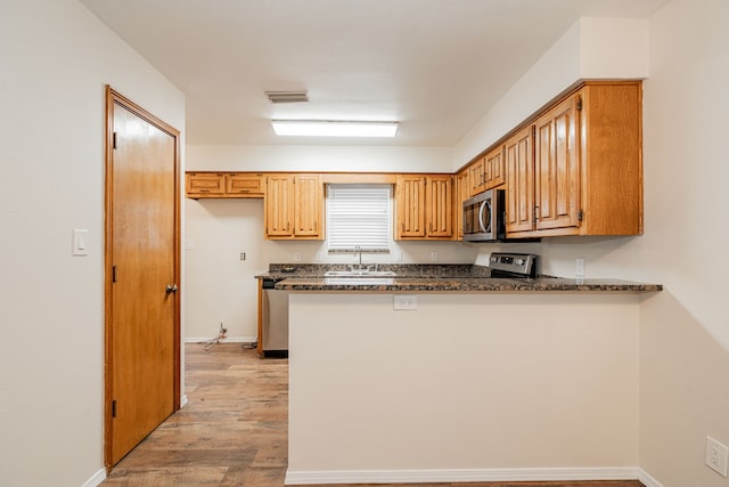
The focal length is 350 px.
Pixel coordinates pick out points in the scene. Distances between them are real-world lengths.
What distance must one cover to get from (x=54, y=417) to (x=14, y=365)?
35 centimetres

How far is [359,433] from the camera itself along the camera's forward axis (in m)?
1.91

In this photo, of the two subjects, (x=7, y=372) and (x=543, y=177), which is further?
(x=543, y=177)

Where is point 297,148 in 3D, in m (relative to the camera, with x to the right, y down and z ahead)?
(-0.80, -1.14, 4.28)

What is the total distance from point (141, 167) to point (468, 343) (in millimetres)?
2280

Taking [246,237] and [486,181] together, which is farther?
[246,237]

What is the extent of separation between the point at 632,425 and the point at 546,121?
1852 mm

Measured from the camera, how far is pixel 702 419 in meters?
1.60

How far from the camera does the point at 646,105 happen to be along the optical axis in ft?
6.26

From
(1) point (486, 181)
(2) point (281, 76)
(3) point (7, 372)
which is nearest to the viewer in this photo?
(3) point (7, 372)

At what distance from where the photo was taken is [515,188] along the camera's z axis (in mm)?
2787

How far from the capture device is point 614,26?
1.91 meters

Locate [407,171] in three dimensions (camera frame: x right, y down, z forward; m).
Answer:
(0.52, -0.88, 4.35)

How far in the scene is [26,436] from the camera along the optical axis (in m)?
1.46

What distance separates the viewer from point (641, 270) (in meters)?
1.94

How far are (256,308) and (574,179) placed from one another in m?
3.94

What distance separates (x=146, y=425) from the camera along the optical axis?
2314mm

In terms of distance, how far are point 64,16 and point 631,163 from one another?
9.65ft

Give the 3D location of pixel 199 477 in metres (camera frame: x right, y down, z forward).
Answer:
(-0.90, 1.28, 1.95)

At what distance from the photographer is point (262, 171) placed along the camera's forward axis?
4.27 m

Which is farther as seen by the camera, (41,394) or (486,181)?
(486,181)

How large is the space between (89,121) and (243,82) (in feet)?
3.62

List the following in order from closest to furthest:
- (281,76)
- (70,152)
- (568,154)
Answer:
(70,152) → (568,154) → (281,76)
